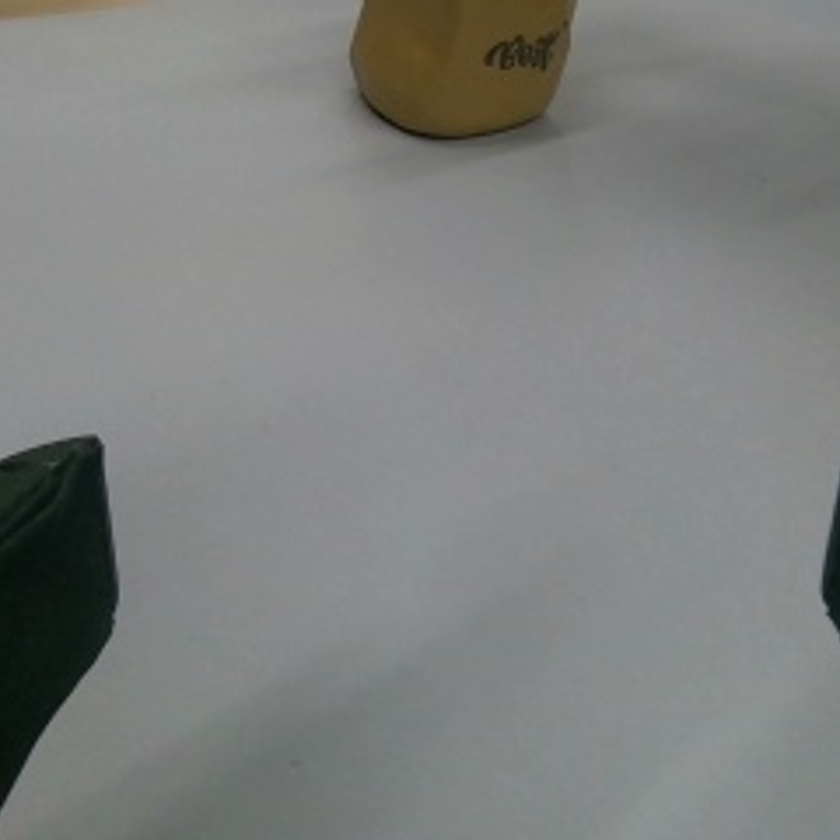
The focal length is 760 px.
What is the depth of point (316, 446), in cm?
17.7
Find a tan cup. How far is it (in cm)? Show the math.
Location: (456, 61)
Opposite edges: (355, 68), (561, 68)
Size in the image = 561 - 355 = 206 px
Actual size ~ 7.9 cm
Depth = focal length * actual size / size in the image = 760 * 7.9 / 206 = 29.1 cm
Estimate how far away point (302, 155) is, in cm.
27.3
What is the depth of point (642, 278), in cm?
24.2
